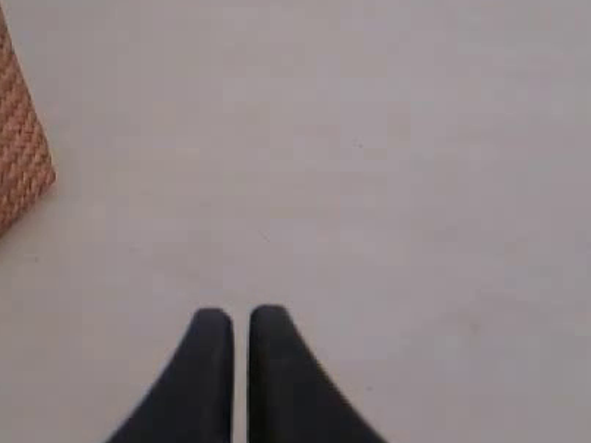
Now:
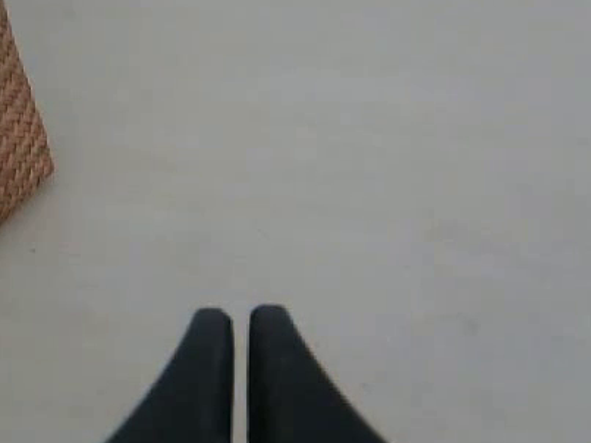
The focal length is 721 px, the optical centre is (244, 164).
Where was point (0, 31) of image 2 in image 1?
[0, 42]
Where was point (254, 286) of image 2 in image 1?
[255, 290]
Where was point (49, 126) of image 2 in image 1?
[50, 136]
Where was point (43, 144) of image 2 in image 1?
[44, 153]
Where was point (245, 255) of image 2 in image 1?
[247, 261]
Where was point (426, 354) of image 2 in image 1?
[428, 356]
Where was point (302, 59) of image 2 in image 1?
[301, 64]
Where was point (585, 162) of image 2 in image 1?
[585, 161]
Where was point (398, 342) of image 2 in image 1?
[400, 345]
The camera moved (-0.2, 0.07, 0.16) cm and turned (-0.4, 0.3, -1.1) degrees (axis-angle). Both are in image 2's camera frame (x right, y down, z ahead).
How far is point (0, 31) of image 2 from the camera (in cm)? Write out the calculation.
Match in image 1: (0, 42)
Lens distortion: small
Without the rotation = (0, 42) rotated by (0.4, -0.3, 1.1) degrees = (-2, 32)
Disparity in x = -2 - 0 = -2 px, too small to triangulate
Estimated depth ≈ 38.1 cm
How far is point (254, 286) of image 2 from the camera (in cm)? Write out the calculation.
Match in image 1: (255, 290)
Lens distortion: small
Without the rotation = (255, 290) rotated by (0.4, -0.3, 1.1) degrees = (249, 285)
Disparity in x = 249 - 254 = -5 px, too small to triangulate
Estimated depth ≈ 36.5 cm
